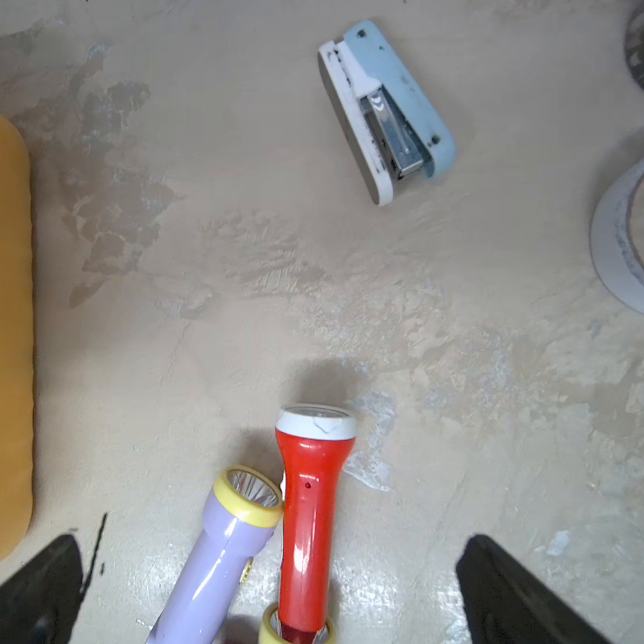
- Which way, leftward or rightward in the camera's view, must the pale blue stapler be slid to knock into the lilac flashlight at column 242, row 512?
= leftward
- Moving leftward in the image from the lilac flashlight, is the gripper heading toward or away from the pale blue stapler?
= away from
